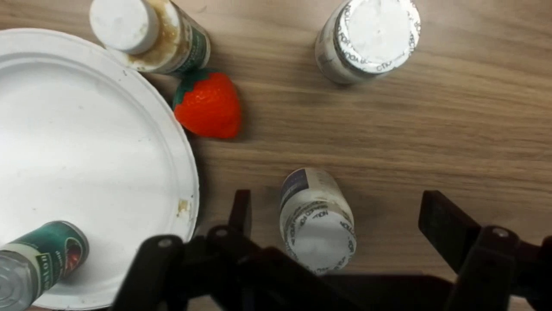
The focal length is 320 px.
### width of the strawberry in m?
0.044 metres

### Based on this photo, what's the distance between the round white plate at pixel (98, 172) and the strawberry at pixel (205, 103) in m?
0.121 metres

